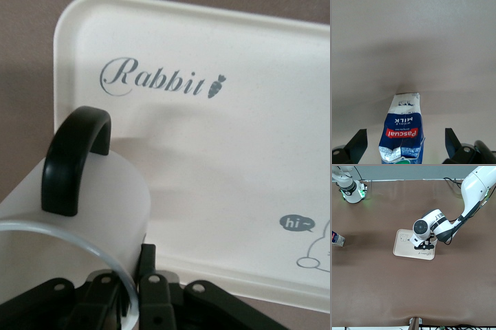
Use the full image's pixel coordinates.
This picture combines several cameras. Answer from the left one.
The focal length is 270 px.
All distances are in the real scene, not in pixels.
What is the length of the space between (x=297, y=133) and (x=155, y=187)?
0.372ft

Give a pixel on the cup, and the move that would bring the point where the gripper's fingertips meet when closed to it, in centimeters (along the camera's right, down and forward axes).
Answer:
[69,227], offset (-2.2, -3.9, -5.7)

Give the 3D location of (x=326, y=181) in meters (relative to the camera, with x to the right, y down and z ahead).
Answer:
(0.123, 0.012, 0.205)

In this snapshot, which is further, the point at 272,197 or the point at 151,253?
the point at 272,197

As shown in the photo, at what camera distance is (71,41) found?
7.06 inches

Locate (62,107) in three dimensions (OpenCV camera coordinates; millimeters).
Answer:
(-78, -44, 199)

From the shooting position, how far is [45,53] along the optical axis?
0.617 ft

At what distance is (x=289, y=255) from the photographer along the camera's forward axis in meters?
0.236

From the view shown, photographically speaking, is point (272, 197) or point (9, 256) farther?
point (272, 197)

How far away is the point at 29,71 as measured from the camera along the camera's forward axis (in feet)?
0.636

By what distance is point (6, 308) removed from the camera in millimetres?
94

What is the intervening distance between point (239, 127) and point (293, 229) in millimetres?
102

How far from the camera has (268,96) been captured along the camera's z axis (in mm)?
186

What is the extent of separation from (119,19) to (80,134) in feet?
0.338

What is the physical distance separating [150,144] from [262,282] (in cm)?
16.7

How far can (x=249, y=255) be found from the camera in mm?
239

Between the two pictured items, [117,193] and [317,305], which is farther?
[317,305]

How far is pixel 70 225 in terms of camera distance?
0.107m
